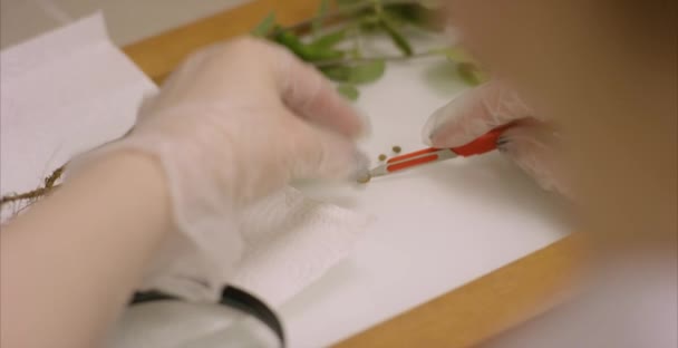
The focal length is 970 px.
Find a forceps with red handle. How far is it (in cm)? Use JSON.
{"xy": [442, 153], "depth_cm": 67.3}
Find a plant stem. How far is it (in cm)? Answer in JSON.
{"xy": [378, 58], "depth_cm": 76.1}
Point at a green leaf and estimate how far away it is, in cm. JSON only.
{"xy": [306, 48], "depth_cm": 74.8}
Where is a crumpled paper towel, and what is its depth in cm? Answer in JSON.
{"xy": [268, 251], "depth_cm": 61.4}
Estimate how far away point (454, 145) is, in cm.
65.8
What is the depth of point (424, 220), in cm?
65.7
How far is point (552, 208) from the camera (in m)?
0.66
